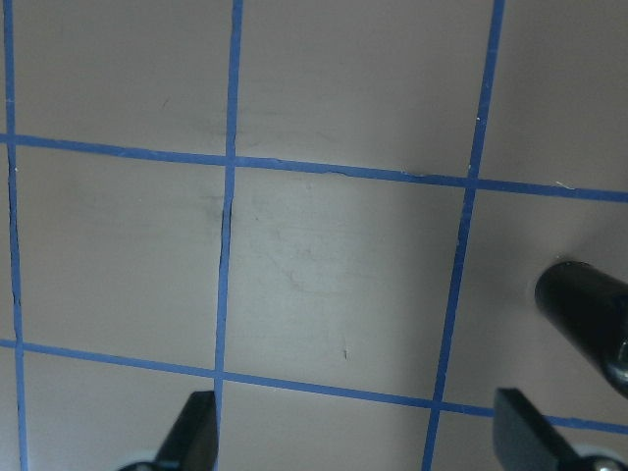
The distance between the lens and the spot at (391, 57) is 42.6cm.
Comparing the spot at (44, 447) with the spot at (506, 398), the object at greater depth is the spot at (44, 447).
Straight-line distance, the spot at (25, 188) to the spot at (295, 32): 33.4cm.
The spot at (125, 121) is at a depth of 46.5cm.
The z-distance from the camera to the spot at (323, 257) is 47.0cm.
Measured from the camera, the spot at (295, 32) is 43.1cm away.
